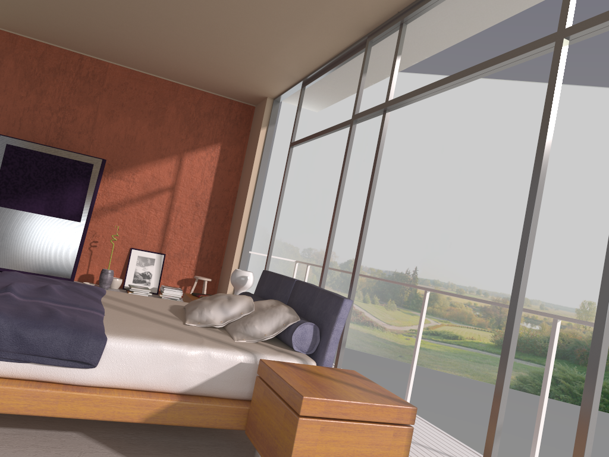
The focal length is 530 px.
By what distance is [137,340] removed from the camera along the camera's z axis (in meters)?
2.63

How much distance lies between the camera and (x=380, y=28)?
4418mm

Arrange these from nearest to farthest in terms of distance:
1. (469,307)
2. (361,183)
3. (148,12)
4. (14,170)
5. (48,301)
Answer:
(48,301)
(148,12)
(14,170)
(469,307)
(361,183)

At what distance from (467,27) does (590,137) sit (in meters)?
20.2

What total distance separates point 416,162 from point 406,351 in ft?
27.2

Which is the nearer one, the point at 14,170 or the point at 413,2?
the point at 413,2

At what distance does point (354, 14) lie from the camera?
432cm

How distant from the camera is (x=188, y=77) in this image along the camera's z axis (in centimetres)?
692

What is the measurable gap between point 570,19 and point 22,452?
3248 millimetres

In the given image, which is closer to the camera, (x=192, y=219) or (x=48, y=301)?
(x=48, y=301)

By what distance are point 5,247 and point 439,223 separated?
19107mm

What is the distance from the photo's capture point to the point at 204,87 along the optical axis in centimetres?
724

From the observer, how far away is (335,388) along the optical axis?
2.40 m

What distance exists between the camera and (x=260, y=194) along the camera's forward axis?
7039 mm

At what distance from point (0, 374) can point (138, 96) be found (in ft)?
17.4

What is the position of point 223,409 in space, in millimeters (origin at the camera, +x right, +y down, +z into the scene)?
(-413, 929, 2704)

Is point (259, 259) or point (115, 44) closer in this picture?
point (115, 44)

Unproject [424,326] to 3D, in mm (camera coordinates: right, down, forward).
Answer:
(5126, 4190, 22450)

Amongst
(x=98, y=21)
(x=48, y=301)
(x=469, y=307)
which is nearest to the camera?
(x=48, y=301)

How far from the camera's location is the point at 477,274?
22.1 meters

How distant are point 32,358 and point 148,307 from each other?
1329 millimetres

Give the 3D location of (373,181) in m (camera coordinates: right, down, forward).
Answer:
(0.53, -0.36, 4.07)

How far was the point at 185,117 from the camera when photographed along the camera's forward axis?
726 cm
